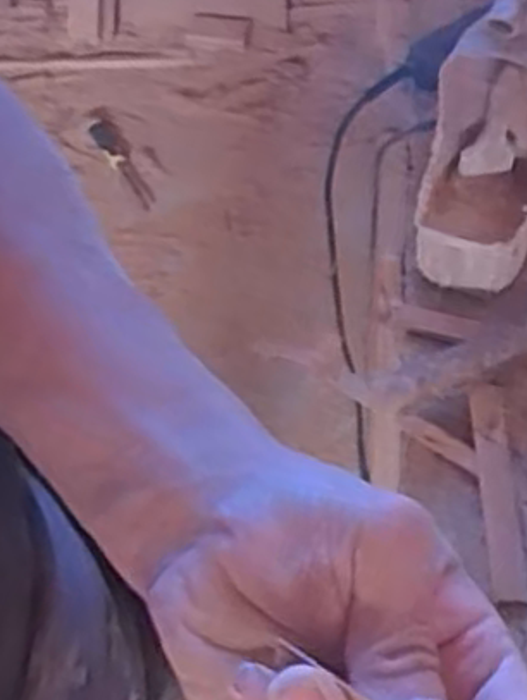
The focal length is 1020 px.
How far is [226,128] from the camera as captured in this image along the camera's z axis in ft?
6.813

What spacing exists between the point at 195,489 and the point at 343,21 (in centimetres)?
197.6

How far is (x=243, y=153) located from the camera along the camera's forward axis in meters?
2.014

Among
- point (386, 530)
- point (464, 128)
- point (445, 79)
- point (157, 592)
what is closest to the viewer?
point (386, 530)

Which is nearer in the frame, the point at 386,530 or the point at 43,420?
the point at 386,530

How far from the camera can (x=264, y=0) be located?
84.88 inches

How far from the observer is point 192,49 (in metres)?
2.189

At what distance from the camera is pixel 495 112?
0.851 metres

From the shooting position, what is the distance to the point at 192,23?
2.198 m

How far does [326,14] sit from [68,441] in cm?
197.2

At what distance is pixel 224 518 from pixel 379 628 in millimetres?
60

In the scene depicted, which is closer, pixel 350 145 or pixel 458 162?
pixel 458 162

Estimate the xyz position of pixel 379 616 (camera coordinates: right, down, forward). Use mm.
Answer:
(32, 73, 290)

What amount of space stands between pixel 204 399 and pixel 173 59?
6.344 feet

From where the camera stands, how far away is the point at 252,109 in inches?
81.98

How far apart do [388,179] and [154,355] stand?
0.691 m

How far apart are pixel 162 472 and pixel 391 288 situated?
59.2cm

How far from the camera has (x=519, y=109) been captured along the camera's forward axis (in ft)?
2.770

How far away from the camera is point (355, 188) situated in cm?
192.6

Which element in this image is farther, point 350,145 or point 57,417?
point 350,145

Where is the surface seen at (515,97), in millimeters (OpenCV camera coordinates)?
(212, -212, 829)

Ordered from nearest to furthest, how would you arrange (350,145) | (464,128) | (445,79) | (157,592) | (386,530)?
(386,530) → (157,592) → (445,79) → (464,128) → (350,145)

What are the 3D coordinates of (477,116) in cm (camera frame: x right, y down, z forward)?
(19.6, -21.4, 90.9)
